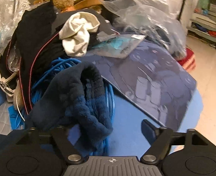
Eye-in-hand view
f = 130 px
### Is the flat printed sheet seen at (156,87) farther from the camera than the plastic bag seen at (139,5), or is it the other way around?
plastic bag

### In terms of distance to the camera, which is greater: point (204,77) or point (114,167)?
point (204,77)

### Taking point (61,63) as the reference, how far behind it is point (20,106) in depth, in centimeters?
6.3

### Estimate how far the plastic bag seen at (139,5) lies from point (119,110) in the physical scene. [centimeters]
37.5

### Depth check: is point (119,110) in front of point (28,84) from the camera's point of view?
yes

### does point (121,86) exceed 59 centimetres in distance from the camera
no

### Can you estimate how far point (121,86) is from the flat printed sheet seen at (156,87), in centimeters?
7.8

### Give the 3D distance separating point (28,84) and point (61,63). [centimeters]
10.4

